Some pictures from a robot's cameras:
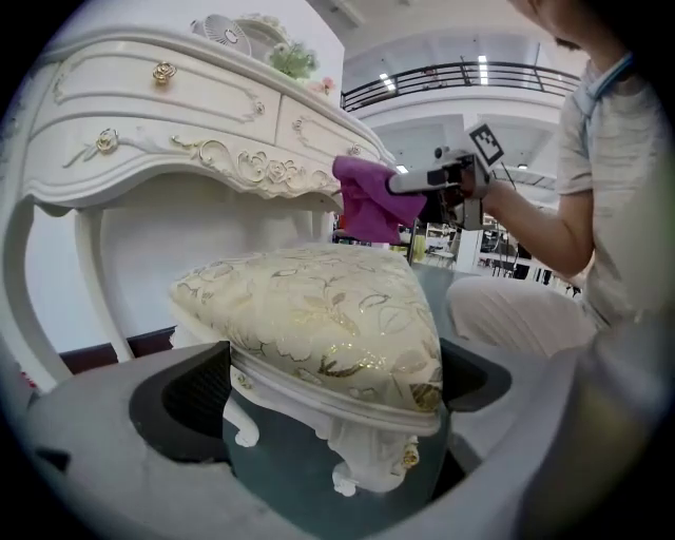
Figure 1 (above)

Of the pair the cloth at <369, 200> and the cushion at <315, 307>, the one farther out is the cloth.
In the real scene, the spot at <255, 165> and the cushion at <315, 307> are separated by 10.1 inches, point to point.
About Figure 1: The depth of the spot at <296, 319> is 3.1 inches.
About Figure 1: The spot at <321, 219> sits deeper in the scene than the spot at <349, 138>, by 22.5 inches.
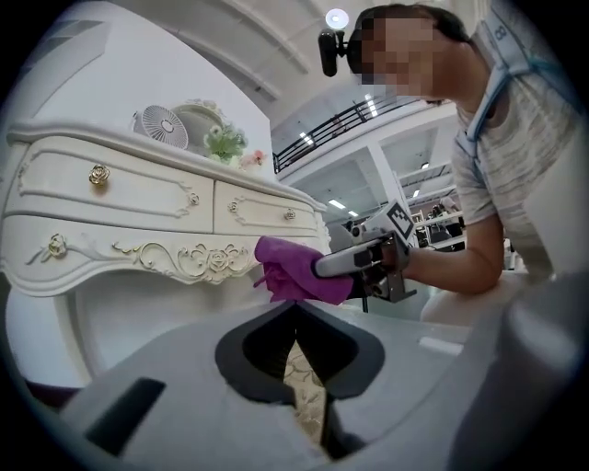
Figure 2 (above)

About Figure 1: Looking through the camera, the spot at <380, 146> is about 16.8 inches away.
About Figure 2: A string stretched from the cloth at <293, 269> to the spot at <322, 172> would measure 126.7 inches.
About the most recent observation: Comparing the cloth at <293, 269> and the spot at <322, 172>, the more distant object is the spot at <322, 172>.
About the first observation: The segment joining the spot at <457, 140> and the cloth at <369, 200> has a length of 6.5 inches.
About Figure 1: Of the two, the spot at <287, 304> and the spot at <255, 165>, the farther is the spot at <255, 165>.
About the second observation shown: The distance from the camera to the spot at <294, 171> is 128.9 inches.
